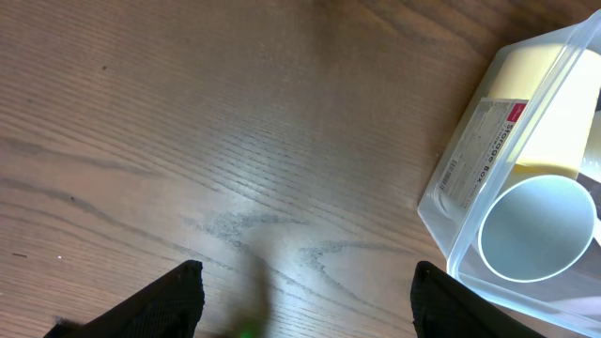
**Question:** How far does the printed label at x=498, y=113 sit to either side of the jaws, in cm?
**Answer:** About 13.6 cm right.

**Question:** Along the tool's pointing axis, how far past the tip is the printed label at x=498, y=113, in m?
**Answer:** 0.135 m ahead.

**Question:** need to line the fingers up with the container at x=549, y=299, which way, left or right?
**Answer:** Right, judging by the image.

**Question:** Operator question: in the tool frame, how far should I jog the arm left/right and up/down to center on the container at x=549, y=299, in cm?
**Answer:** You'd move 18.2 cm right and 11.0 cm down.

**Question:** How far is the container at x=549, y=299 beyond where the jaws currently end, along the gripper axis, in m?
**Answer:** 0.087 m along the approach axis.

